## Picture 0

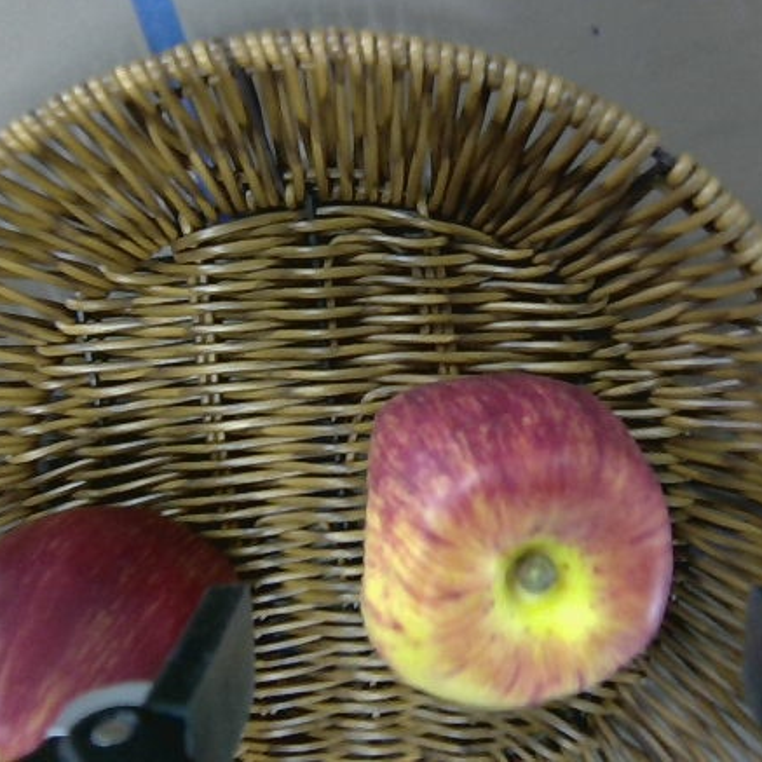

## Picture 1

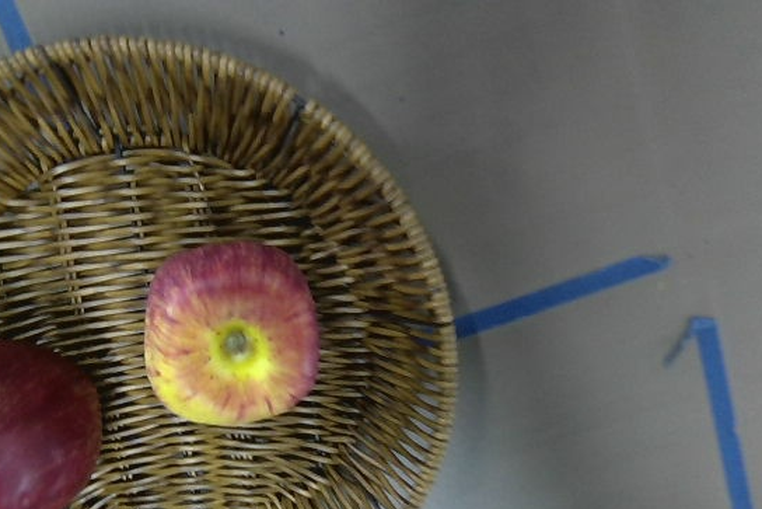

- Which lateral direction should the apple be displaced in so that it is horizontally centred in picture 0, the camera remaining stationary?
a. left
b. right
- a.
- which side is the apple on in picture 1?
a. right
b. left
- b.
